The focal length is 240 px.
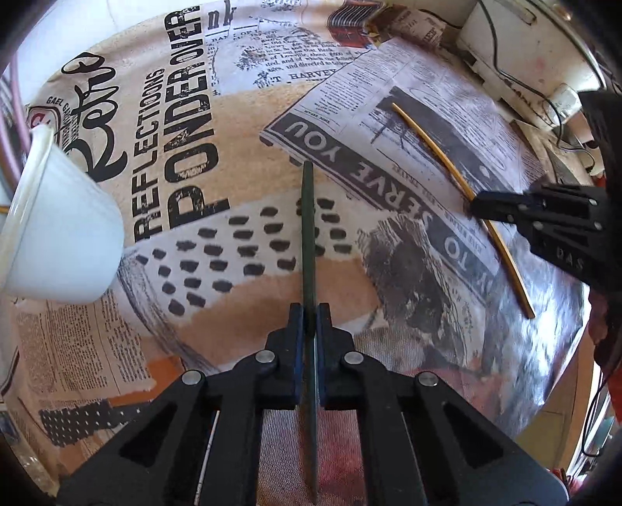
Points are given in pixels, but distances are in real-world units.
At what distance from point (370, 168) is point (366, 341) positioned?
112mm

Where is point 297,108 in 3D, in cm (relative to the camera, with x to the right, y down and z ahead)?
(-1.1, -11.2, 16.5)

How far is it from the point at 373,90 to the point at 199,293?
219mm

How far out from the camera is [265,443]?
4.09 inches

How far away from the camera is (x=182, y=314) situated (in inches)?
4.65

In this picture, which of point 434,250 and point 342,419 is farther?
point 434,250

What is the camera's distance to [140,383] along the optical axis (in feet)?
0.335

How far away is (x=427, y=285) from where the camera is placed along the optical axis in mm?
140

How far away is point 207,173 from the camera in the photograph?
0.141 meters

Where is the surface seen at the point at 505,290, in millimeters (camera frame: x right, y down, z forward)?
(161, 33, 148)

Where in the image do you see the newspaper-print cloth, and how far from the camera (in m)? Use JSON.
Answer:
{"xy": [233, 241], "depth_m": 0.132}

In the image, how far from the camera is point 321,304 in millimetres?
116

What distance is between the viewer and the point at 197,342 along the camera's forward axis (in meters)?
0.115

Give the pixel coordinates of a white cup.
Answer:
[58, 234]

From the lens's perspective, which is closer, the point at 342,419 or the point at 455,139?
the point at 342,419

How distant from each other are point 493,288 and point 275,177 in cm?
18.3

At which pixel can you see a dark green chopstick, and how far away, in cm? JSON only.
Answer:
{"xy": [308, 234], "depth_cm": 13.6}

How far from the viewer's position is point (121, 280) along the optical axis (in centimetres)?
11.7

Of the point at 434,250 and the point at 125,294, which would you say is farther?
the point at 434,250

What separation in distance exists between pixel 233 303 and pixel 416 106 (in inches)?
8.93
